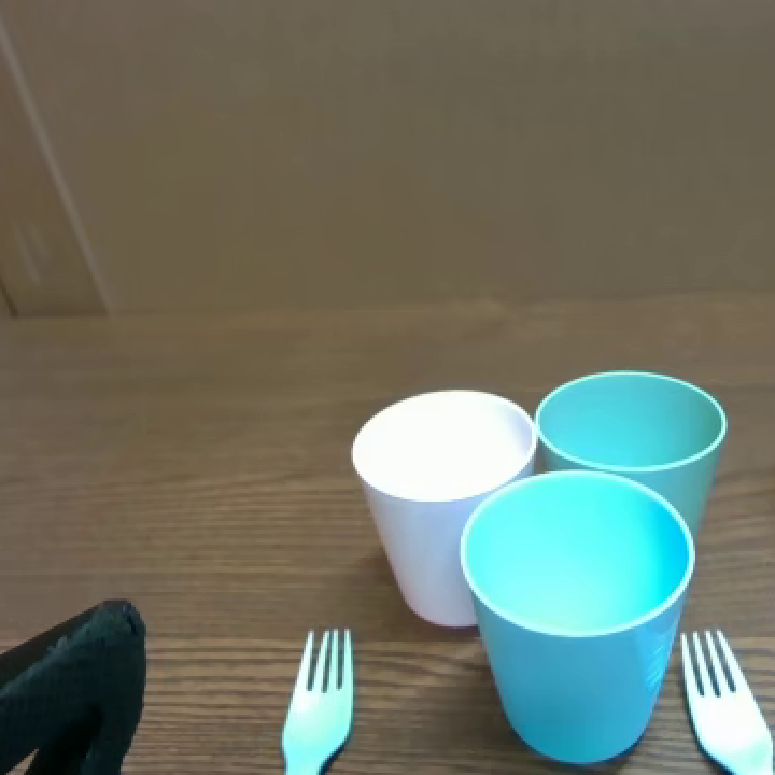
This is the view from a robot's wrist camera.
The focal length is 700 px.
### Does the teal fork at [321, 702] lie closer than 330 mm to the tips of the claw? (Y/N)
Y

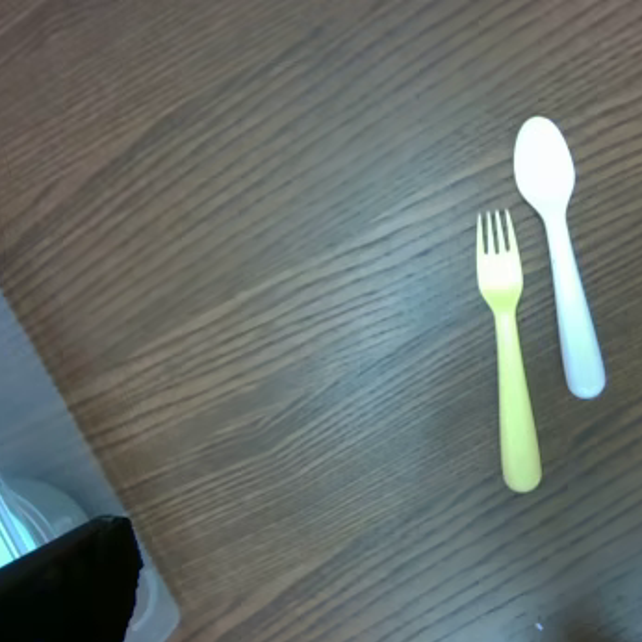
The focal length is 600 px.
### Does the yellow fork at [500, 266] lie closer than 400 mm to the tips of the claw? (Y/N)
Y

